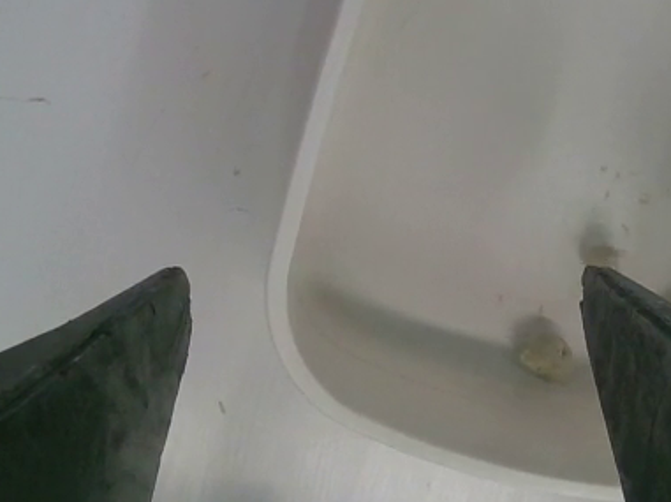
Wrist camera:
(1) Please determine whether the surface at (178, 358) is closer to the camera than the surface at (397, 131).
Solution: Yes.
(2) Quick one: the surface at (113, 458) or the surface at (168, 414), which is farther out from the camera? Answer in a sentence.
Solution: Comparing how far the surface at (168, 414) and the surface at (113, 458) are from the camera, the farther is the surface at (168, 414).
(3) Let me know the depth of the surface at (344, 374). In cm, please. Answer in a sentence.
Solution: The surface at (344, 374) is at a depth of 36.9 centimetres.
